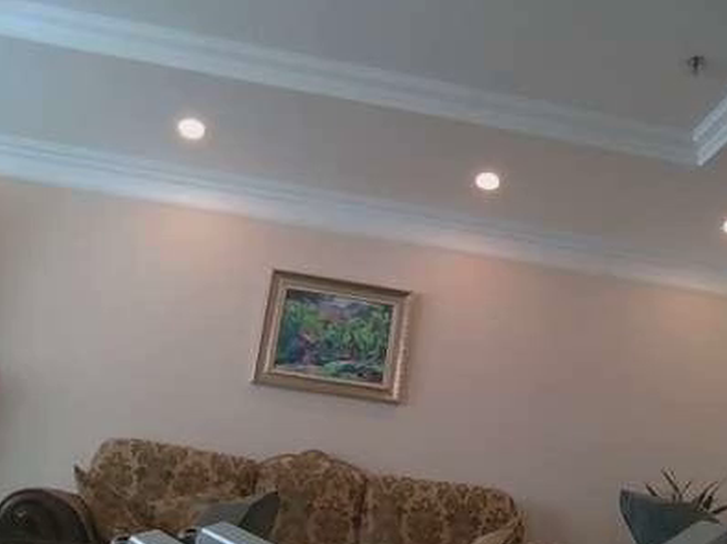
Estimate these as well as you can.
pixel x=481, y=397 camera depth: 3.89 meters
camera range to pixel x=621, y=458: 3.84 meters
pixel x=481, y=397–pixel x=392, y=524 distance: 0.93 meters
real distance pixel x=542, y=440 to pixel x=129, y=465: 2.12 meters
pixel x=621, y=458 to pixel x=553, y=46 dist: 2.23 meters
